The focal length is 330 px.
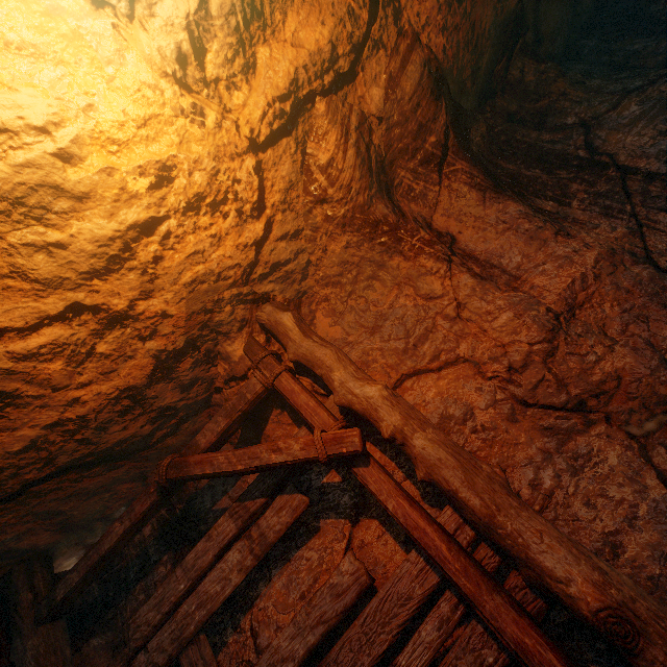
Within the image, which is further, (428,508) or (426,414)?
(426,414)

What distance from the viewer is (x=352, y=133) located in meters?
3.14

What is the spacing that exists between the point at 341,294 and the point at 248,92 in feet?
6.83

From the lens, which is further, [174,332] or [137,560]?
[137,560]

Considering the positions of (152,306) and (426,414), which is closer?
(152,306)

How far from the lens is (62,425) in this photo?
275cm

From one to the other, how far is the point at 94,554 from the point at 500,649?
10.8 ft

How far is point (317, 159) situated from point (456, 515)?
3.14m

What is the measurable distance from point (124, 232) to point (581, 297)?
383 cm

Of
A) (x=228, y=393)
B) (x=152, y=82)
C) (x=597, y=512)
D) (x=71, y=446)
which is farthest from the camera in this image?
(x=228, y=393)

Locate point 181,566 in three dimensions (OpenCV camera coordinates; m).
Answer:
(-1.30, 1.99, 2.85)

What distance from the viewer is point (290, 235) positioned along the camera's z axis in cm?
341

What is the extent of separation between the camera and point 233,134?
2.59 meters

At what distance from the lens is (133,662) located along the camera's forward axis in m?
2.62

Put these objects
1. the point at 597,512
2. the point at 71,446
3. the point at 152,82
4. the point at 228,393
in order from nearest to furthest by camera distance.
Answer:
the point at 152,82 → the point at 597,512 → the point at 71,446 → the point at 228,393

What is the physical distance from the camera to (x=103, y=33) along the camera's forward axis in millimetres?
1836

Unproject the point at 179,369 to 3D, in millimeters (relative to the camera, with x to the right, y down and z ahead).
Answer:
(-1539, 360, 3340)

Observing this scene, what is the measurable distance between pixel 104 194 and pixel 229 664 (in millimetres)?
3654

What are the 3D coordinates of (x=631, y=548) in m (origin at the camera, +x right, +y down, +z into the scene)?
(2.16, 1.56, 2.42)

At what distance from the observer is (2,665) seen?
2.83m

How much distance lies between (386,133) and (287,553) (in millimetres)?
4090

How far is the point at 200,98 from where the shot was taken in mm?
2309

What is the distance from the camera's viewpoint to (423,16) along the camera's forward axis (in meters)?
3.04
